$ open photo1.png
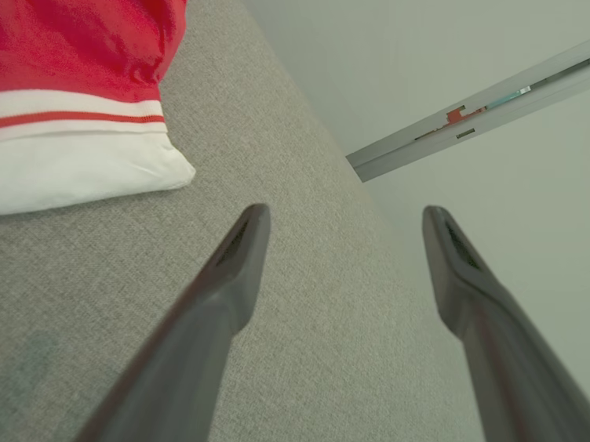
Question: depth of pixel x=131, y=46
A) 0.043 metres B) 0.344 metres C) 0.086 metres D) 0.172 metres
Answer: D

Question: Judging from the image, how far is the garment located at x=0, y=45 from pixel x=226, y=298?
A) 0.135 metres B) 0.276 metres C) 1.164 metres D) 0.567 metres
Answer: A

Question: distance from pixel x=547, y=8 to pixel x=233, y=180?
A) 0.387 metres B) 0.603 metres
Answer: B

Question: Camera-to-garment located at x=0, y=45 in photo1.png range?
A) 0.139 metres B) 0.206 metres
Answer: A

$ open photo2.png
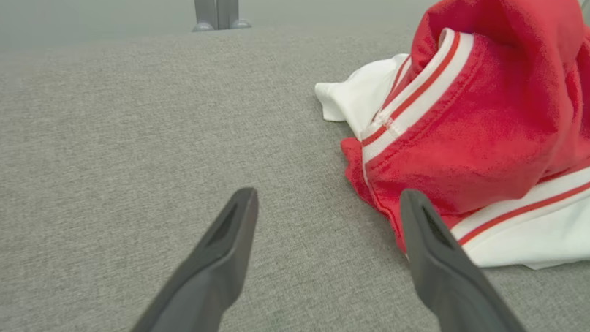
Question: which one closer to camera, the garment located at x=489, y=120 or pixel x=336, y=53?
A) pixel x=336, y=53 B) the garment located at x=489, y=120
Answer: B

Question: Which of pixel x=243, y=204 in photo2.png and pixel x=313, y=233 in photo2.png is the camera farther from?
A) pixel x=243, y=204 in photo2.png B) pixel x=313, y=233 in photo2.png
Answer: B

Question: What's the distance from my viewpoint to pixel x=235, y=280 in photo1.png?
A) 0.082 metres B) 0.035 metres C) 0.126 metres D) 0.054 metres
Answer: A

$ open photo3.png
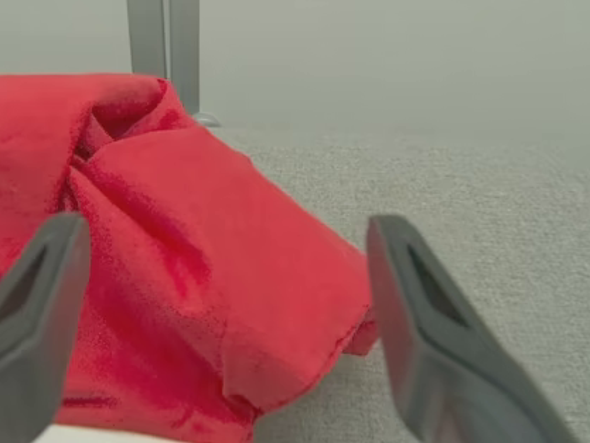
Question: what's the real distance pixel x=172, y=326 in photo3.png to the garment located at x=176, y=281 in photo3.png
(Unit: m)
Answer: 0.012 metres

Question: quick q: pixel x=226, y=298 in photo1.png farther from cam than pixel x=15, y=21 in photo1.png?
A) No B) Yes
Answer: A

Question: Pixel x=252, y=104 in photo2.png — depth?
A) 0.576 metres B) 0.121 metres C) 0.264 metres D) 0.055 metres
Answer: C

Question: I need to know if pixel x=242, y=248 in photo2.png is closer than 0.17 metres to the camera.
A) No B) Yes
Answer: B

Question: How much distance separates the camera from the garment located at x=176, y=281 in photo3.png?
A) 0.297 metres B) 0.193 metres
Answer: B

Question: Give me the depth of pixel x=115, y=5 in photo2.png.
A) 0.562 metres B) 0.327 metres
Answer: A

